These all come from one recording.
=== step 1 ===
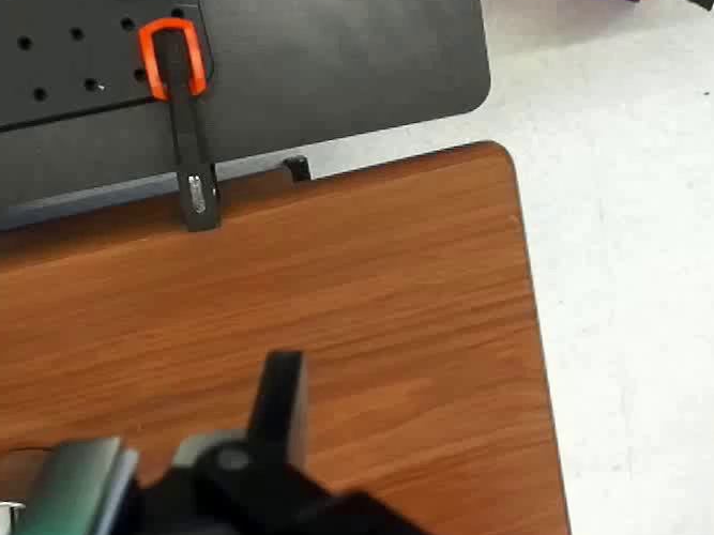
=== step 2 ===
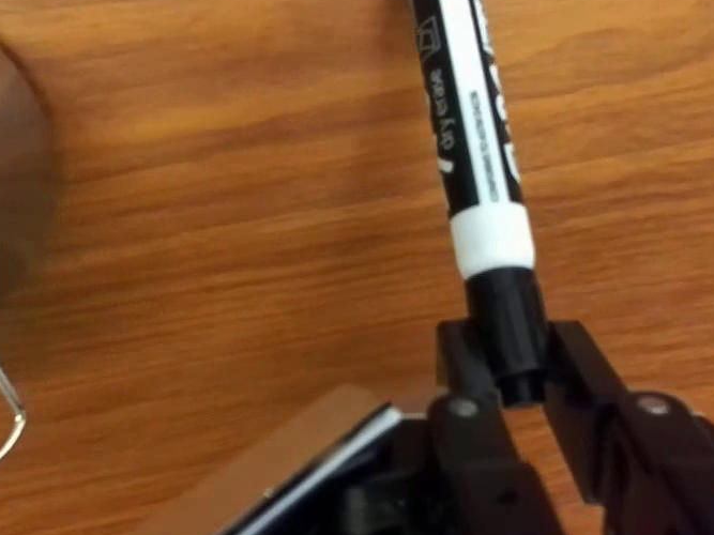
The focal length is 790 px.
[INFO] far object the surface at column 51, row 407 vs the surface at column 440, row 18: the surface at column 51, row 407
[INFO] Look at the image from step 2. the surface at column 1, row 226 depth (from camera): 16.6cm
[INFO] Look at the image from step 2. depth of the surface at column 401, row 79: 21.7cm
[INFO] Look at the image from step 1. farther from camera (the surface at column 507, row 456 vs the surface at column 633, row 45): the surface at column 633, row 45
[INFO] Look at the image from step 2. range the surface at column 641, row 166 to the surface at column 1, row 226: 17.3cm
